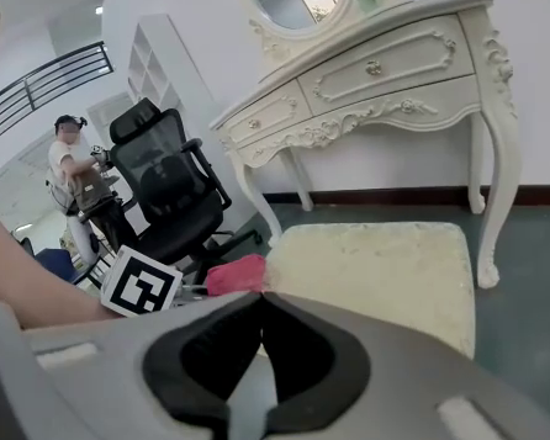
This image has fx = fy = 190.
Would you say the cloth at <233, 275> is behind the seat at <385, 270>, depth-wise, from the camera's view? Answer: yes
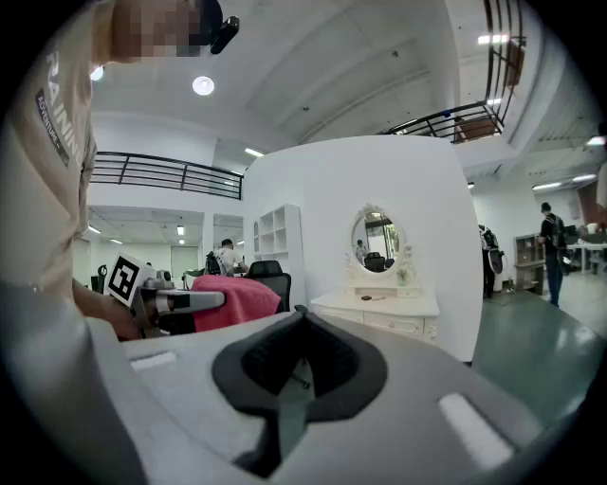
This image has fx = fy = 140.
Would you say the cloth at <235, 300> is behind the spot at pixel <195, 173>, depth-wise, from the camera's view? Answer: no
